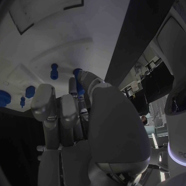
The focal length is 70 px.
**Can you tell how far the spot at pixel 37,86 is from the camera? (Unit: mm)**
Its depth is about 127 millimeters.

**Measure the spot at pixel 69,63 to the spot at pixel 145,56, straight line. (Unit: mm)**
Best guess: 1059 millimeters.

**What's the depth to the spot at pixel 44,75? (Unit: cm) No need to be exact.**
About 11 centimeters from the camera.

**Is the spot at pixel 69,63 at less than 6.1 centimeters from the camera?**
no

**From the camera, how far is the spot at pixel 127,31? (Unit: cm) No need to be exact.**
Roughly 9 centimeters from the viewpoint.

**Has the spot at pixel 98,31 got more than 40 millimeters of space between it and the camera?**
yes

